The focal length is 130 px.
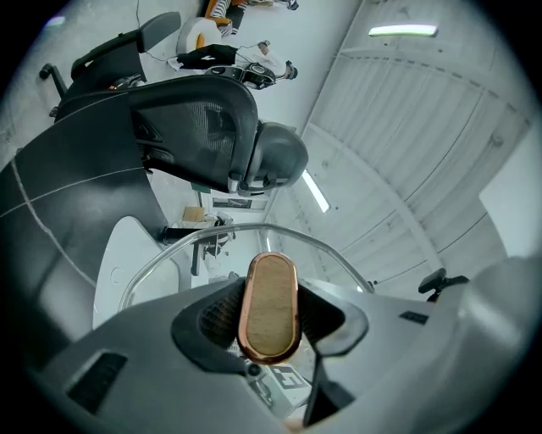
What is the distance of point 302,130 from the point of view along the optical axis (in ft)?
10.251

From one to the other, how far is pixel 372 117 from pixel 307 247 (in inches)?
116.71

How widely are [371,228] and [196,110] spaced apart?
7.235 ft

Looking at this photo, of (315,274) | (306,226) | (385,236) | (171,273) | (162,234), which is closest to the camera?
(162,234)

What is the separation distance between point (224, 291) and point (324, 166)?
251.4cm

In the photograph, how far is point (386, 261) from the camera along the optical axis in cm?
133.0

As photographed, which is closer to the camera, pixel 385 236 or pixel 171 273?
pixel 171 273

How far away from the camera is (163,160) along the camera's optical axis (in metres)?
0.407

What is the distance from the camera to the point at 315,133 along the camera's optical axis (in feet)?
9.251

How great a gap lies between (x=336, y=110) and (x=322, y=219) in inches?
96.44

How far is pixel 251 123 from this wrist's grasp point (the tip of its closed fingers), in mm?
231

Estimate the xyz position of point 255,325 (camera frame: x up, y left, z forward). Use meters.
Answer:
(-0.079, 0.011, 0.072)

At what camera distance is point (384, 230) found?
141.0cm

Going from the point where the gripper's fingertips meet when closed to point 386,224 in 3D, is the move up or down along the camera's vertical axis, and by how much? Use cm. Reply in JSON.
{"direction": "down", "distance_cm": 8.1}

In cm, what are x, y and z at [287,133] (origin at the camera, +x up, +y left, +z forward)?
(19.8, -3.9, 28.0)

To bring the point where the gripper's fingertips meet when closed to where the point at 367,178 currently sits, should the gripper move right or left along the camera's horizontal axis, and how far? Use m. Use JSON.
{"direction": "right", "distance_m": 1.485}

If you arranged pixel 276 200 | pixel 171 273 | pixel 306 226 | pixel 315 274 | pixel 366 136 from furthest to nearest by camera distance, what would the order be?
pixel 276 200
pixel 306 226
pixel 315 274
pixel 366 136
pixel 171 273

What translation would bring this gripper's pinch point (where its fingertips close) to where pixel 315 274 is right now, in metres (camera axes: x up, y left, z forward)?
(-1.199, -0.912, 2.335)

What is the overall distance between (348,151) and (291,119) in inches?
73.66

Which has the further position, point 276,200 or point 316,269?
point 276,200

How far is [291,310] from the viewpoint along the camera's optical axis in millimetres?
81

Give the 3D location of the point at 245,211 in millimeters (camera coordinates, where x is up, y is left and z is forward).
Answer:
(114, 1016, 4862)

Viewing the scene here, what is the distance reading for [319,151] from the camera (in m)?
2.706

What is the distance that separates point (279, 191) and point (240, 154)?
4345 mm

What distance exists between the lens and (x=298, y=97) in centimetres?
239.7

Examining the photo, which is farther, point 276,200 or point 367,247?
point 276,200

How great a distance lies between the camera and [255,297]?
0.088m
